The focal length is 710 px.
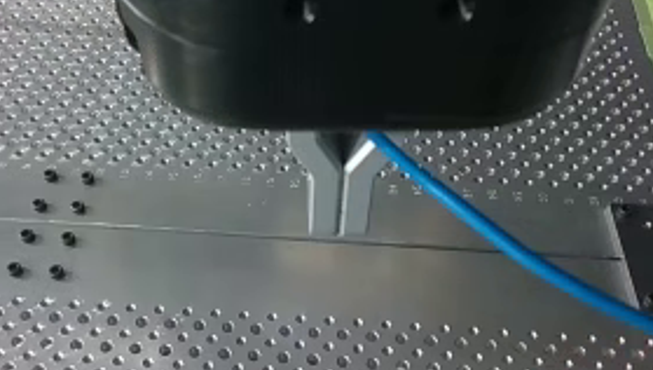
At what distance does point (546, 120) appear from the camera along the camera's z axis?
25.30 inches

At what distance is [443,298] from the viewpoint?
1.695 feet

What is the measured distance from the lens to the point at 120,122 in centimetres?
60.8

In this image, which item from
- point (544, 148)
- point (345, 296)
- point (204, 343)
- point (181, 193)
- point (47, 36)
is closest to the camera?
point (204, 343)

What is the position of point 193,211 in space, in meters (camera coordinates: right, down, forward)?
(-0.104, 0.021, 0.551)

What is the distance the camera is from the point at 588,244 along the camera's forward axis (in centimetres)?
55.7

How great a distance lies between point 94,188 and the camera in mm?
560

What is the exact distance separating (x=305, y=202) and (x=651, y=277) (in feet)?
0.856

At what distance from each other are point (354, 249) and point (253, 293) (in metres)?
0.085

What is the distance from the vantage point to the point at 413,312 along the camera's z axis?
1.664 ft

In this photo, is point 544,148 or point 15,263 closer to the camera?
point 15,263

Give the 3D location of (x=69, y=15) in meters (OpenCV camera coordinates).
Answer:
(-0.257, -0.170, 0.700)

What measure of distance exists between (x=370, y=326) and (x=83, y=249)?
0.220 metres

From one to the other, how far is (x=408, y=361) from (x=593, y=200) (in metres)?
0.217

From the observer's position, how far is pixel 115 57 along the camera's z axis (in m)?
0.664

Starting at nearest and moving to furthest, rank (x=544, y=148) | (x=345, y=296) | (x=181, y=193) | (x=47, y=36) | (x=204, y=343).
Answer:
(x=204, y=343)
(x=345, y=296)
(x=181, y=193)
(x=544, y=148)
(x=47, y=36)

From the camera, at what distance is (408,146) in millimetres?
613

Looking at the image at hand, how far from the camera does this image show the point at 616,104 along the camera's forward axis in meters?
0.662

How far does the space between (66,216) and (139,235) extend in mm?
60

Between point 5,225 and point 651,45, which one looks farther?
point 651,45

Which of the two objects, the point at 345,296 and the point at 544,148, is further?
the point at 544,148

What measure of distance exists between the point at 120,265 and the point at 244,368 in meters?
0.124

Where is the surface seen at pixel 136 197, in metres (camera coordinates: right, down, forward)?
(-0.150, 0.010, 0.557)
